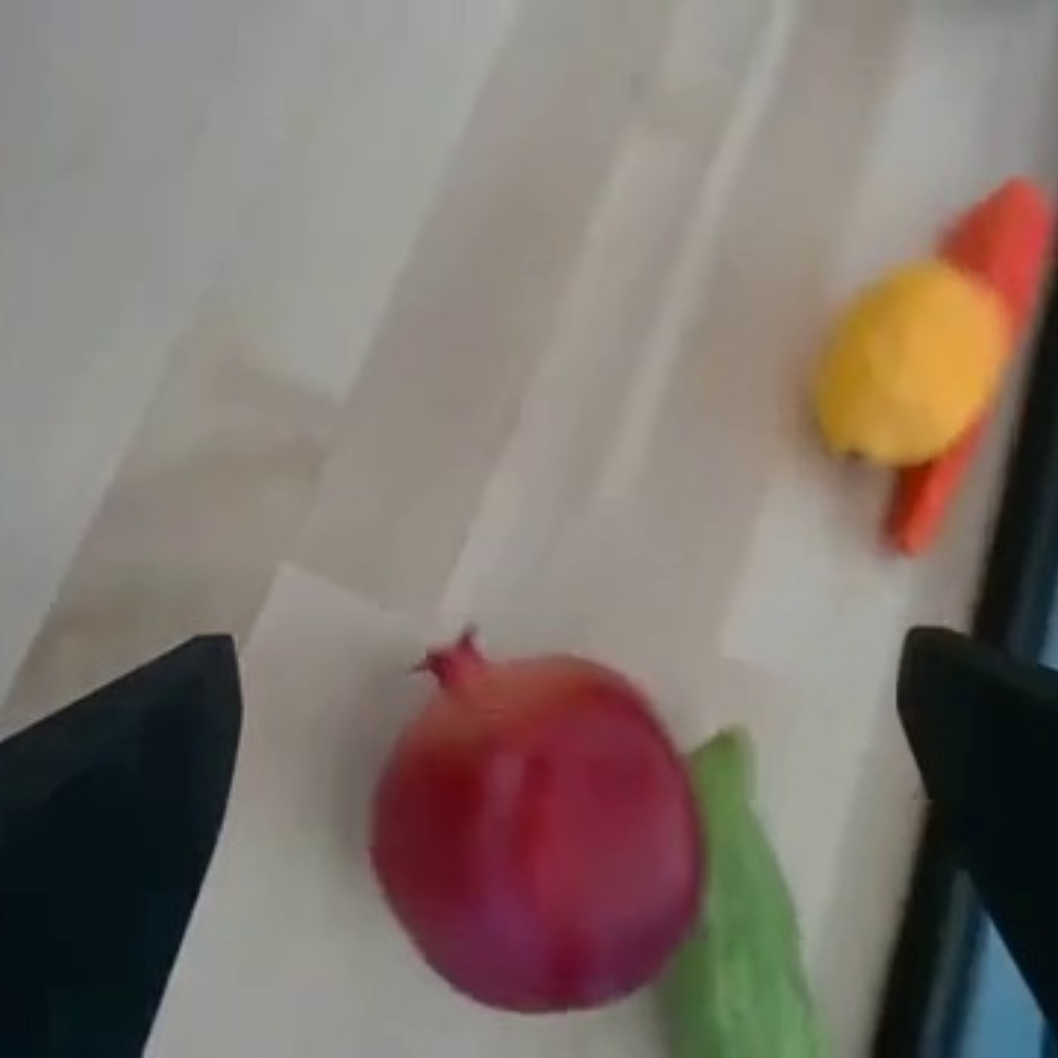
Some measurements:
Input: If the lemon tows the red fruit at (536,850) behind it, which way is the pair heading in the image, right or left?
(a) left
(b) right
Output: b
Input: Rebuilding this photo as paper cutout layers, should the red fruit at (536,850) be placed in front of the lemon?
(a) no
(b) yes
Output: b
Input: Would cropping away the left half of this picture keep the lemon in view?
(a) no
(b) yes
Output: b
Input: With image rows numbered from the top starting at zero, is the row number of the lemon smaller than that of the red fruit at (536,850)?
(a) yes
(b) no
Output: a
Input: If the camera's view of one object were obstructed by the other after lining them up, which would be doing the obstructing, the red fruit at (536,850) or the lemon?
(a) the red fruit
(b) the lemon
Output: a
